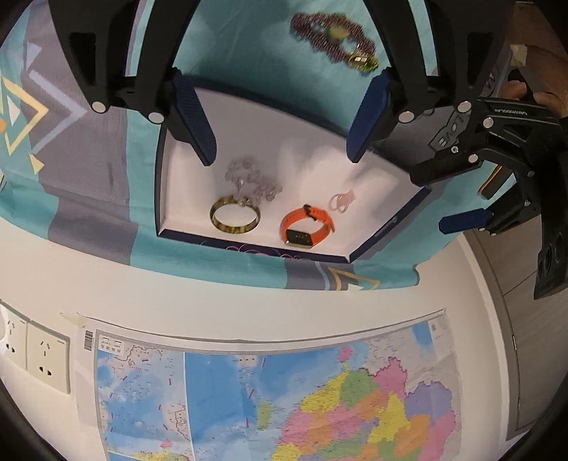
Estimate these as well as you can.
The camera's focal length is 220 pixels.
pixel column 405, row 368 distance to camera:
353 mm.
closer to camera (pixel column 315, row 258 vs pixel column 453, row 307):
Pixel column 315, row 258.
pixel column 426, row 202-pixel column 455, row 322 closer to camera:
Pixel column 426, row 202.
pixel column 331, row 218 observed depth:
283 mm.
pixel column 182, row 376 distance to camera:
209 mm.
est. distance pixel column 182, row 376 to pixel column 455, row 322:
883 mm.
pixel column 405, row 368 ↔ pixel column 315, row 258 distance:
376 mm.
